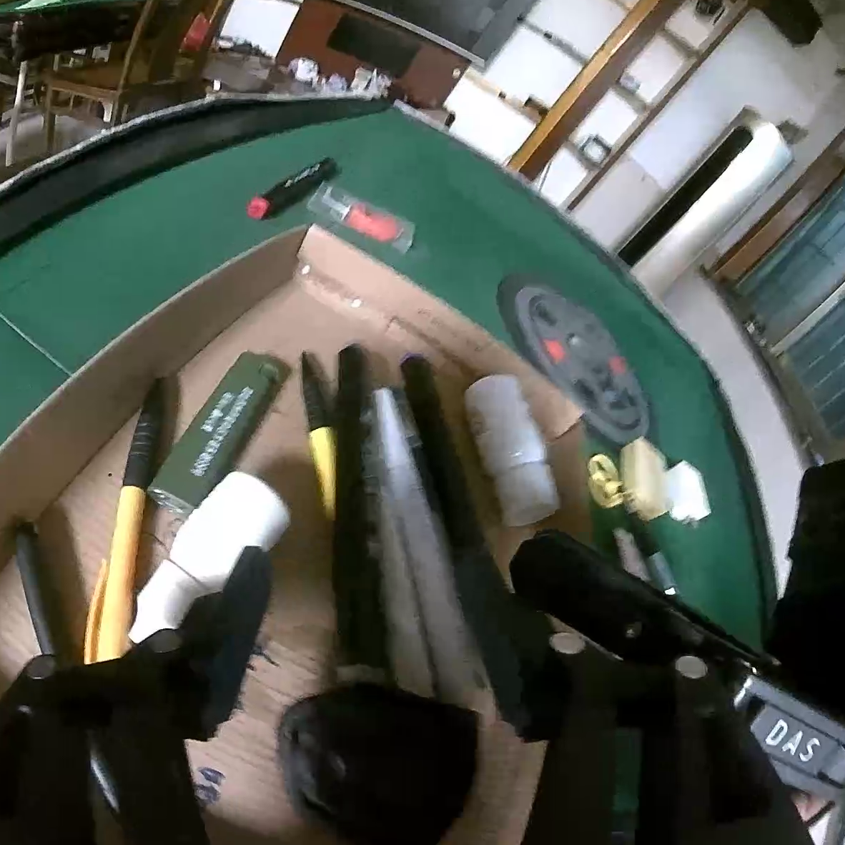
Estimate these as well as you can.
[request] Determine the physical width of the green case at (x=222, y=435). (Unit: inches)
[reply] Looks like 0.9 in.
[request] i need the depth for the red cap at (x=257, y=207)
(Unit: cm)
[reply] It's 26.8 cm away.
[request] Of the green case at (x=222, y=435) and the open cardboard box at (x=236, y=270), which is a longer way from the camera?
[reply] Looks like the open cardboard box.
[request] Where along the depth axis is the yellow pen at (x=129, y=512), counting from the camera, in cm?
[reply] 12.8 cm or so.
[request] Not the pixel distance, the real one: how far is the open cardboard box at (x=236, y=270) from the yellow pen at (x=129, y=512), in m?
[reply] ~0.118 m
